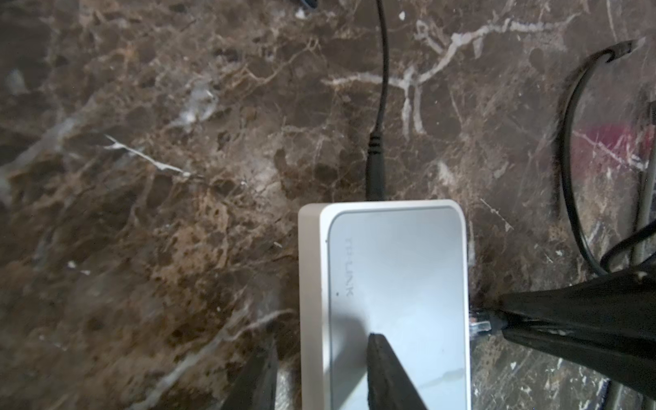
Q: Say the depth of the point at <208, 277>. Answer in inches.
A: Somewhere near 3.8 inches.
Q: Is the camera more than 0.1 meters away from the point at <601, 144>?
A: Yes.
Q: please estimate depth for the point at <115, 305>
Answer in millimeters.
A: 85 millimeters, roughly.
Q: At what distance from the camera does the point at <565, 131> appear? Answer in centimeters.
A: It's about 19.4 centimeters away.
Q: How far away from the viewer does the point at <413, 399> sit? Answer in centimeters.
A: Roughly 6.8 centimeters from the viewpoint.
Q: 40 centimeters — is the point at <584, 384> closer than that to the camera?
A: Yes.
